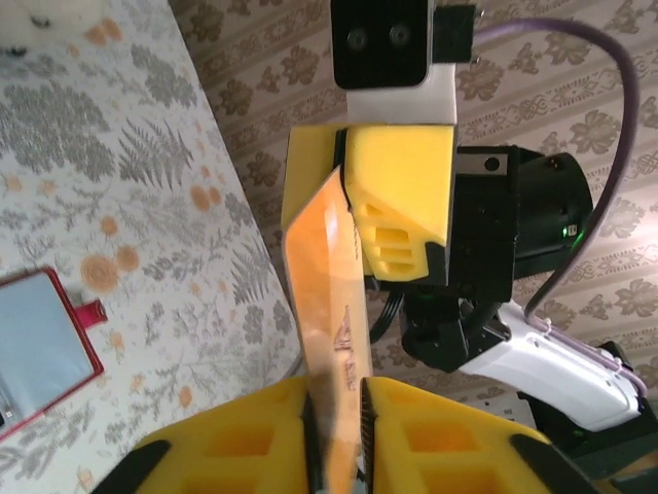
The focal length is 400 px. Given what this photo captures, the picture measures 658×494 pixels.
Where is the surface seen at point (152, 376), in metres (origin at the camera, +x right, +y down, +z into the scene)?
(-0.186, 0.133, 0.411)

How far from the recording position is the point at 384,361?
0.770 metres

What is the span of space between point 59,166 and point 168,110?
0.742ft

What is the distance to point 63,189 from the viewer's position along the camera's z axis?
380mm

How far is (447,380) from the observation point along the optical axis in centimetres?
73.5

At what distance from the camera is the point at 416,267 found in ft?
0.417

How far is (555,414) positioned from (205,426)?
41.6 centimetres

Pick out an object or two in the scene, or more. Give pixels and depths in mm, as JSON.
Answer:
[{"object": "card", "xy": [329, 298], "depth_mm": 88}]

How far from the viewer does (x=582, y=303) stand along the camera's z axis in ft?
2.221

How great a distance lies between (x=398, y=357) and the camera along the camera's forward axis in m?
0.758

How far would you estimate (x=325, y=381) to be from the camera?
0.088 meters

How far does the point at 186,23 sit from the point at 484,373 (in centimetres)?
77.1

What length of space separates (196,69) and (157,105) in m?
0.242

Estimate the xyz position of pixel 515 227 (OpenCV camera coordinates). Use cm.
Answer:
(7.4, -0.8, 16.1)

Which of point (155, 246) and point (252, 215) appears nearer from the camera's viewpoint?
point (155, 246)

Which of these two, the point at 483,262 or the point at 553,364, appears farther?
the point at 553,364

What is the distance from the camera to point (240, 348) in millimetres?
560

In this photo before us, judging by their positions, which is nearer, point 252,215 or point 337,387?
point 337,387
